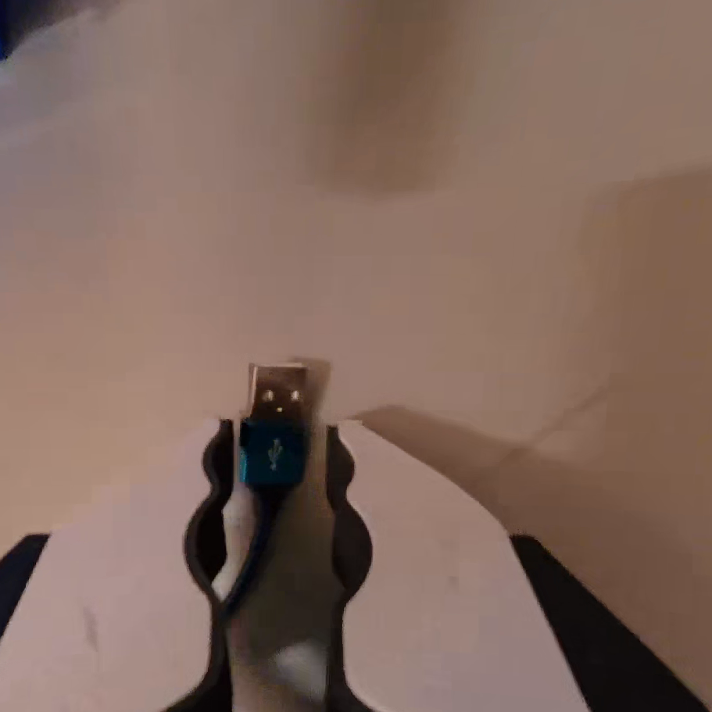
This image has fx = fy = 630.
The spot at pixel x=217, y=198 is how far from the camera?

16.2 cm

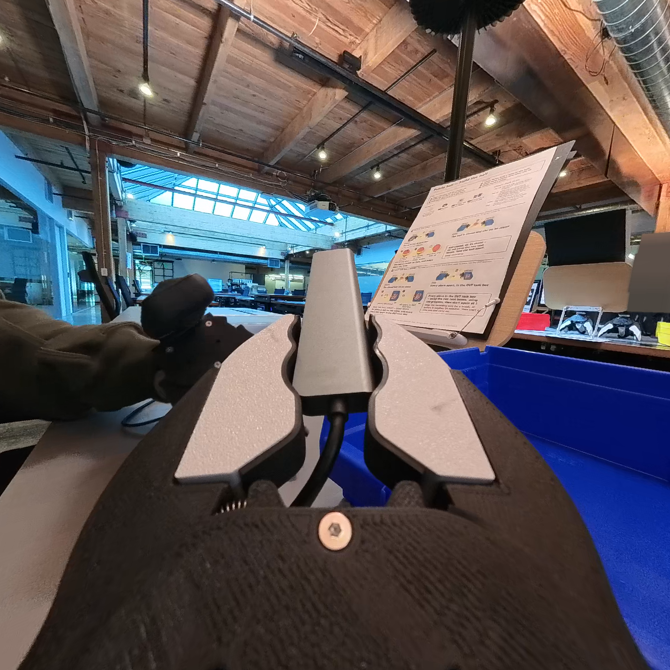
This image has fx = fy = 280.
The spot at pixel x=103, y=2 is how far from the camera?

259.9 cm

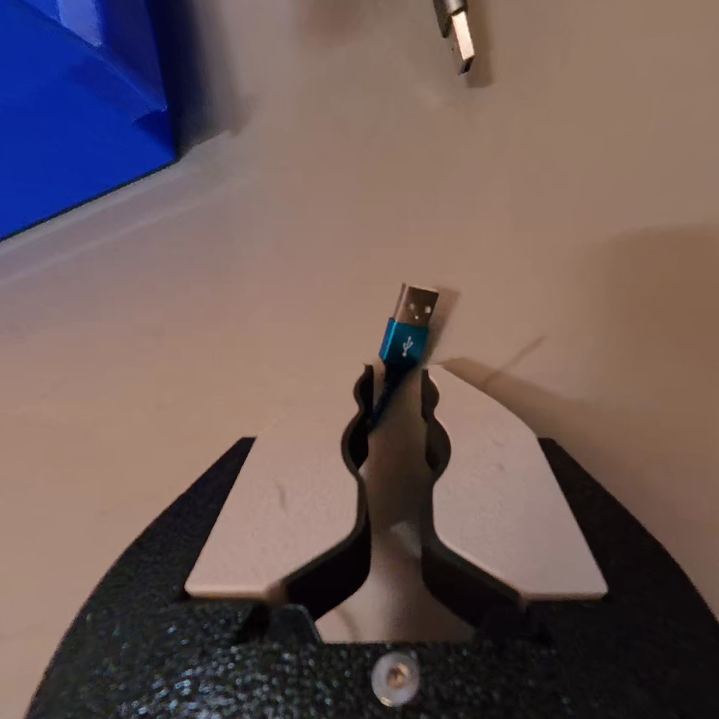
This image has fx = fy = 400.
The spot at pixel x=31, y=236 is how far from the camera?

21.9 cm

